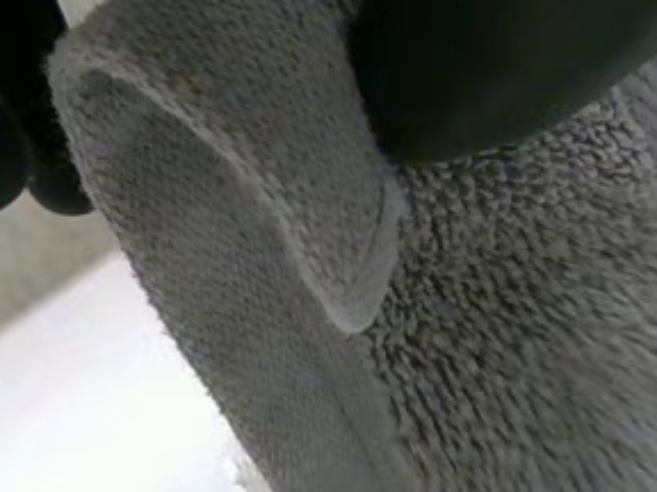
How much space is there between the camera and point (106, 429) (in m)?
0.431

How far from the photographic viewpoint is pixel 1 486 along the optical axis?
17.12 inches

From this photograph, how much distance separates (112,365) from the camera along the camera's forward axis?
1.600ft

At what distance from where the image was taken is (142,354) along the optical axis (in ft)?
1.576

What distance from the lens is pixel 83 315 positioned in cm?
57.8

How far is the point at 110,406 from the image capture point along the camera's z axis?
1.466ft

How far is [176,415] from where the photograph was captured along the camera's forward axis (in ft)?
1.340
